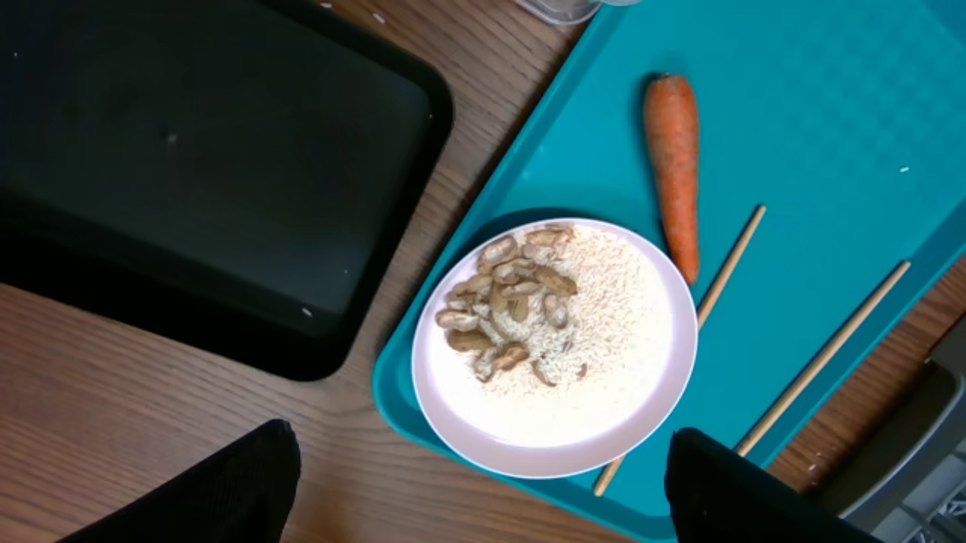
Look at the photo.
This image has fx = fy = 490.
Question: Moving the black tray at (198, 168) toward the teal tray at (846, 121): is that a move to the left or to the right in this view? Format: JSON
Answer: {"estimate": "right"}

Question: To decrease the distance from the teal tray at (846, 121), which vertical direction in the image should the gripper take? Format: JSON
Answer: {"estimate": "up"}

